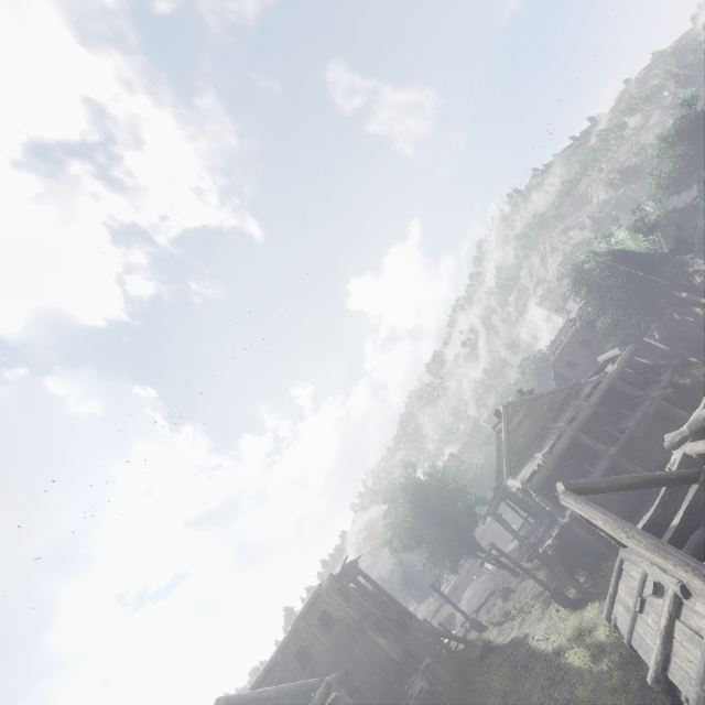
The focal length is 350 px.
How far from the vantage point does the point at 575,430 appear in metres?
21.5

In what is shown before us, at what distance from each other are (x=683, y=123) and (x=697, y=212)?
12221 millimetres

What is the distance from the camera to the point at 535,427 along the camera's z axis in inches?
961

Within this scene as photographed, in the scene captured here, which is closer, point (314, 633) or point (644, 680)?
point (644, 680)

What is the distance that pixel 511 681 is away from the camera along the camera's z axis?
709 inches

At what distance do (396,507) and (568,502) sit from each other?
81.0 feet

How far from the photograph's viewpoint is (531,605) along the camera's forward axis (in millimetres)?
23297

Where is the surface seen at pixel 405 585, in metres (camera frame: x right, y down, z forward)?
(10.34, 45.11, 68.25)

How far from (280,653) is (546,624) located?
15.4m

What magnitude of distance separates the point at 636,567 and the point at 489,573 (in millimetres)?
30188

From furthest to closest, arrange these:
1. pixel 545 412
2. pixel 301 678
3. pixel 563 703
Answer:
pixel 545 412
pixel 301 678
pixel 563 703

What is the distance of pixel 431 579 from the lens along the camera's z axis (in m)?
74.3

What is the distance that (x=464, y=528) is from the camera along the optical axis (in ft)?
102

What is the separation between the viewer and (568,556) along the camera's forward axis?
24.0 m

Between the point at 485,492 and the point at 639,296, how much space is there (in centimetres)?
5661

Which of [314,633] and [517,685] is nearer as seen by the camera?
[517,685]

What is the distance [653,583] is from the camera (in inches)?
396

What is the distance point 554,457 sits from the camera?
2120 cm

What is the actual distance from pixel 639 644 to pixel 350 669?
13705 millimetres

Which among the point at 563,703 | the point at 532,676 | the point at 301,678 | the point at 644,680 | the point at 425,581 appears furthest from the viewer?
the point at 425,581

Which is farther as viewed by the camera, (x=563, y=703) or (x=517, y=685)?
(x=517, y=685)

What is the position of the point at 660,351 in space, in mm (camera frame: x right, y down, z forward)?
(25903, -46, 29656)

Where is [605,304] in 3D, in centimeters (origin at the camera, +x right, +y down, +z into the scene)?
(2231, -423, 3111)
